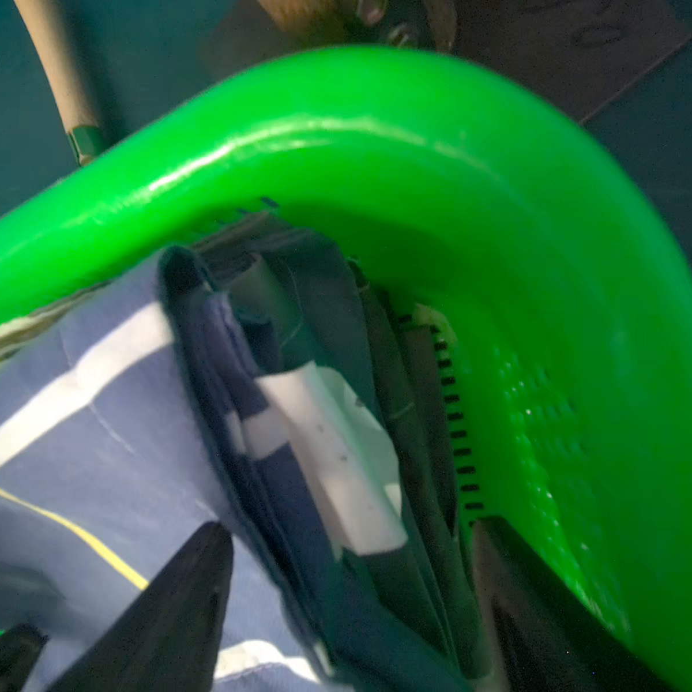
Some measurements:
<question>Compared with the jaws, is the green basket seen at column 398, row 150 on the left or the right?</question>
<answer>Right</answer>
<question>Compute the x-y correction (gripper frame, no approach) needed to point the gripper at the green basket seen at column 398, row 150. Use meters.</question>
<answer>0.010 m to the right and 0.084 m up</answer>
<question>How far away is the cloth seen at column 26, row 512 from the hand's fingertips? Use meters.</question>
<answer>About 0.096 m</answer>
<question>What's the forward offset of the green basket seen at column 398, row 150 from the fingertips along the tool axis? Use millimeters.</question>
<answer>About 18 mm</answer>
